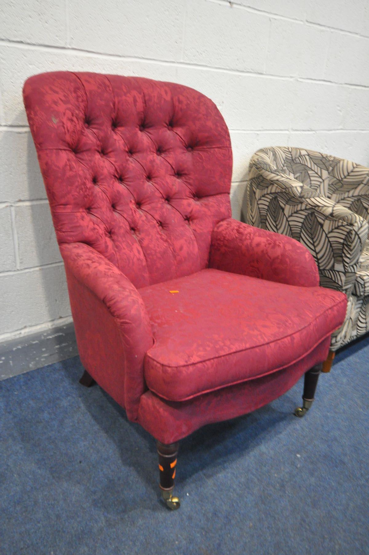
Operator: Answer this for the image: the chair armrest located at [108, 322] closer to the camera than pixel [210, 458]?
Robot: yes
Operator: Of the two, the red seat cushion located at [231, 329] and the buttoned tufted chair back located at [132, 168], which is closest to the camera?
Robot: the red seat cushion
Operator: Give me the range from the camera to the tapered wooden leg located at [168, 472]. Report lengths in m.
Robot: approximately 1.34 meters
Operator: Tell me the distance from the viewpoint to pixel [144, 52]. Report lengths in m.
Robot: approximately 1.80 meters
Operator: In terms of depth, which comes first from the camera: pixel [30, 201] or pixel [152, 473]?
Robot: pixel [152, 473]
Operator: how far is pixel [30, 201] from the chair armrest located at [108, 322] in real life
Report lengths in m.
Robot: approximately 0.61 meters
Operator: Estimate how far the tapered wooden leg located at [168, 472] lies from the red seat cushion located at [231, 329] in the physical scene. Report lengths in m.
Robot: approximately 0.38 meters
